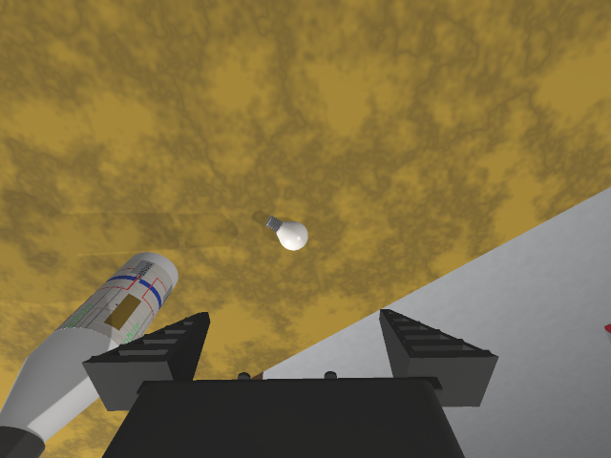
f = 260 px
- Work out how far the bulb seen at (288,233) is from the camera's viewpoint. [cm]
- 23.2 cm.
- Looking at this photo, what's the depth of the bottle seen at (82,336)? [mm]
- 169 mm.
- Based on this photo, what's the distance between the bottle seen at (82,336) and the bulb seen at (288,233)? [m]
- 0.159 m.
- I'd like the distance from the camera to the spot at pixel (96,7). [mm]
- 178 mm.
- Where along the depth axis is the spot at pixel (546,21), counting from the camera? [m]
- 0.193 m.
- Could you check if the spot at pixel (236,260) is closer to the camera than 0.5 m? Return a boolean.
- True
